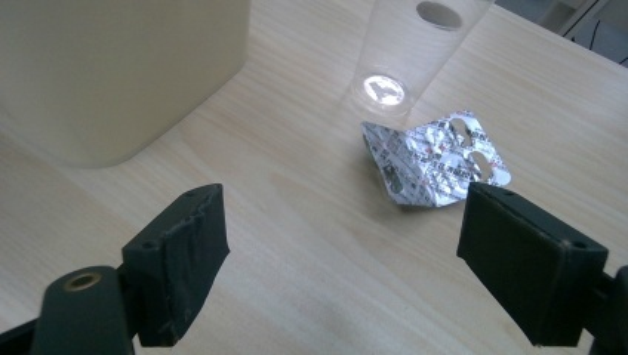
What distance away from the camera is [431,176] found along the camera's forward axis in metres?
0.197

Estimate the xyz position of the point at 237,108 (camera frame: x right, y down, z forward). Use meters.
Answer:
(-0.049, -0.044, 0.207)

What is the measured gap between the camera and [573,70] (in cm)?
32.0

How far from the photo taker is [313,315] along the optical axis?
0.152 meters

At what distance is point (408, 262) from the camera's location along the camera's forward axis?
0.176m

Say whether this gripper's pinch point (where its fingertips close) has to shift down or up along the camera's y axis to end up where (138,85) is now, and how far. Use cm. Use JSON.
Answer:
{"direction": "up", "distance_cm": 4.9}

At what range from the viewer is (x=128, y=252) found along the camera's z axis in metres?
0.062

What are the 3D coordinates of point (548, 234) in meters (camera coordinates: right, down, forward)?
(0.050, 0.012, 0.067)

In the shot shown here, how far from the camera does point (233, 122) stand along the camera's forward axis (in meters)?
0.201

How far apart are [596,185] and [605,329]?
236mm

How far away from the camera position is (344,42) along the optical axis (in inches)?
10.50

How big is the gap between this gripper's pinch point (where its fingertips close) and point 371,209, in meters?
0.081

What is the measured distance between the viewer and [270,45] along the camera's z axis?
24.6 centimetres

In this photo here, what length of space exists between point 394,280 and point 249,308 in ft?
0.247

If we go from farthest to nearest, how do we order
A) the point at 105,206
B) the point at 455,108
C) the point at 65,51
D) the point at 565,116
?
1. the point at 565,116
2. the point at 455,108
3. the point at 105,206
4. the point at 65,51

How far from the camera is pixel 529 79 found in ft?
0.971

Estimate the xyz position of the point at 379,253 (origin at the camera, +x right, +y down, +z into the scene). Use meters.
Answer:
(0.036, 0.042, 0.175)

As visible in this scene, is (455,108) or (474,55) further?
(474,55)

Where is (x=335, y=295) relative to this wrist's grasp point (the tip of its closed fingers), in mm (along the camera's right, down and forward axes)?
(2, 52, 47)

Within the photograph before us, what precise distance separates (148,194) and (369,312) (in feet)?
0.417

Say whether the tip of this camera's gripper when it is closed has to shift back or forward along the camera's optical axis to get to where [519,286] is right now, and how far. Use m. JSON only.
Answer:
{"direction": "back", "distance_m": 0.038}

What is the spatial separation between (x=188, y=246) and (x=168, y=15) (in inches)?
4.47

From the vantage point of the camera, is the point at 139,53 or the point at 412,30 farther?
the point at 412,30

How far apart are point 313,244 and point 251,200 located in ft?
0.136

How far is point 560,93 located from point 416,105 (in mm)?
158

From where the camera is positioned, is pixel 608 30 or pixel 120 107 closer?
pixel 120 107

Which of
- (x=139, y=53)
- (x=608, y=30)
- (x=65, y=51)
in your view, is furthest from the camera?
(x=608, y=30)
